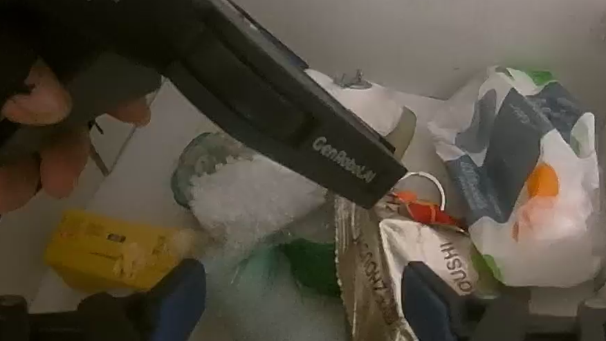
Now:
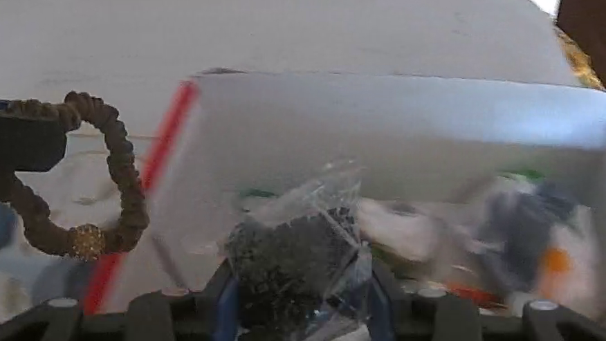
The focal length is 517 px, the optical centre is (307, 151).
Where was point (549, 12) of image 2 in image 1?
out of view
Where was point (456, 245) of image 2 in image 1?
[426, 148]
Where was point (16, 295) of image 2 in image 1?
out of view
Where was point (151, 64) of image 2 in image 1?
out of view
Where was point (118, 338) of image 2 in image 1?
on the gripper
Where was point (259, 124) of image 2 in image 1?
out of view
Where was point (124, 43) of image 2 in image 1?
out of view
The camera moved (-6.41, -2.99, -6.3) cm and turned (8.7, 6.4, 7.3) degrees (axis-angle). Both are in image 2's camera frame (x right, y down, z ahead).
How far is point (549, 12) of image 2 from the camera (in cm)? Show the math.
In image 1: out of view, so can't triangulate
Depth ≈ 130.6 cm
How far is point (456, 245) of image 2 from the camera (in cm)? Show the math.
In image 1: (426, 148)
Lens distortion: too large to triangulate
Depth ≈ 33.0 cm
